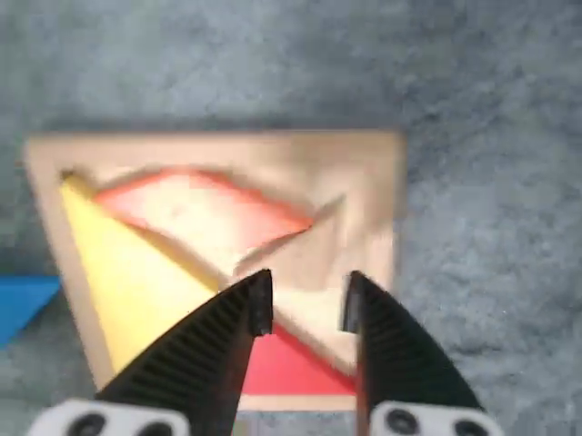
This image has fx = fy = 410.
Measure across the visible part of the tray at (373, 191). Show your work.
True size ≈ 12.4 cm
Edge pixels: (59, 270), (394, 270)
Apparent size = 394 − 59 = 335 px
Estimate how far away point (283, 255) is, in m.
0.152
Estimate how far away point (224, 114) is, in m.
0.135
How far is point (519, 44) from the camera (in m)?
0.123
